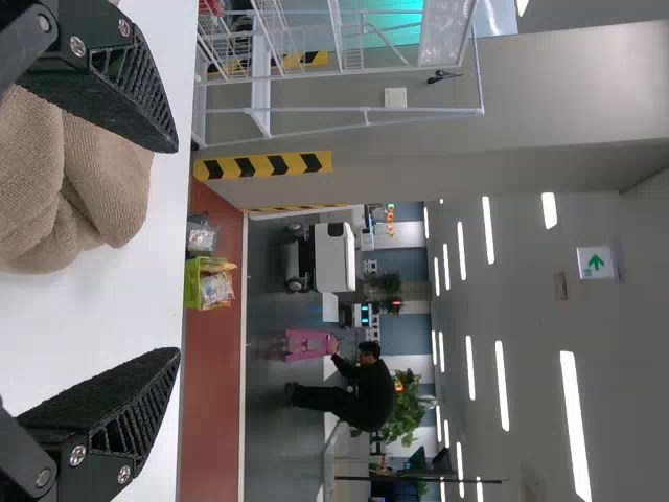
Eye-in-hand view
<question>What margin of depth does point column 614, row 201 have over point column 513, row 99?</question>
<answer>about 0.72 metres</answer>
<question>In this picture, how far from the camera is point column 63, row 160?</question>
<answer>about 0.29 metres</answer>
<question>From this vantage point, how far off is point column 545, row 68?</question>
<answer>about 2.16 metres</answer>
<question>What's the distance from my viewpoint to point column 291, row 41?</question>
<answer>about 2.30 metres</answer>
<question>Find the distance between point column 291, row 41 and point column 614, row 201.</question>
<answer>about 2.42 metres</answer>
<question>Check: point column 293, row 345 nearer than 2.1 metres to camera? Answer yes or no.</question>
<answer>no</answer>
<question>Camera distance of point column 541, row 208?</question>
<answer>about 4.22 metres</answer>
